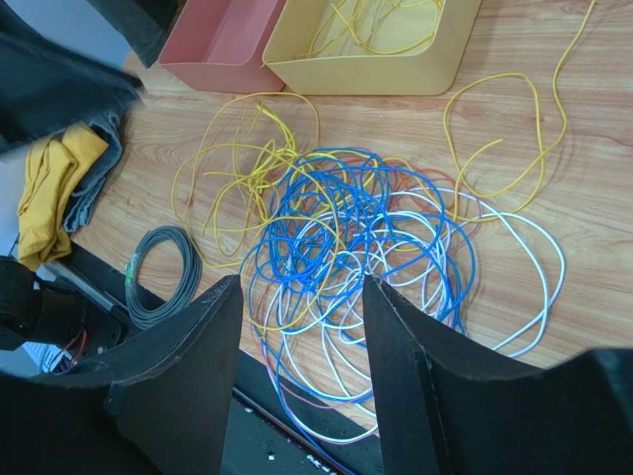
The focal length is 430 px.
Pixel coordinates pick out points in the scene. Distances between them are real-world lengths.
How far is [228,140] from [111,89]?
0.833 ft

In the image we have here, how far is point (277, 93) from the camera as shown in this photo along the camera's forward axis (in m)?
0.48

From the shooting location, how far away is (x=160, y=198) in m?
0.54

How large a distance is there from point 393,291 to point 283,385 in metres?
0.26

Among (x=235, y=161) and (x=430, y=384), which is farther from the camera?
(x=235, y=161)

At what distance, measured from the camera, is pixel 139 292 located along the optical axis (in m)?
0.51

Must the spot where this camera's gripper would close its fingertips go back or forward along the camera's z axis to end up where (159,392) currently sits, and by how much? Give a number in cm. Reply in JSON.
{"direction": "back", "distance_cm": 8.2}

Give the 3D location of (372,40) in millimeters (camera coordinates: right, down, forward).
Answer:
(57, -201, 433)

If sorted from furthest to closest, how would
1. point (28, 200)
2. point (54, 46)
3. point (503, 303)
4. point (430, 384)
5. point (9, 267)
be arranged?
point (28, 200) > point (9, 267) > point (503, 303) > point (54, 46) > point (430, 384)

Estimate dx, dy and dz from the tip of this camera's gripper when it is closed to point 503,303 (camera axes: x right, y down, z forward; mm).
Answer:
(132, 28, 142)

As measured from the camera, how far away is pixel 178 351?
0.269 ft

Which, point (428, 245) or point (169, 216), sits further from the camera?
point (169, 216)

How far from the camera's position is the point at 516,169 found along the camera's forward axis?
12.45 inches

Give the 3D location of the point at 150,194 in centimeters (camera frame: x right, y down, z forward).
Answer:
(-22.2, -5.7, 55.9)

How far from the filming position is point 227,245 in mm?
451

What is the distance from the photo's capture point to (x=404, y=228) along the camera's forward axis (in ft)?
1.13

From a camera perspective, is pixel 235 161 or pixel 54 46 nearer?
pixel 54 46

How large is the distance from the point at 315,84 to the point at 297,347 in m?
0.26

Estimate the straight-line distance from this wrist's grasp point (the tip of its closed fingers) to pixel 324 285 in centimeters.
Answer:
21.8

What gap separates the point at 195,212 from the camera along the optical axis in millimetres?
496

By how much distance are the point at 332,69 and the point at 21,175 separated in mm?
627

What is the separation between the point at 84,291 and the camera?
1.840ft

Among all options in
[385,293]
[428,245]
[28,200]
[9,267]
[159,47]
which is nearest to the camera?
[385,293]

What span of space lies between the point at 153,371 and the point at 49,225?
0.65 m

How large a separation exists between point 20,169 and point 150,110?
0.939ft

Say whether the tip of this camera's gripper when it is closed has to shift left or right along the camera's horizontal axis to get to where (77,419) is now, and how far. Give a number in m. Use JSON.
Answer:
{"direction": "left", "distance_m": 0.022}

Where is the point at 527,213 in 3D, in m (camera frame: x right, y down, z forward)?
(0.148, -0.017, 0.302)
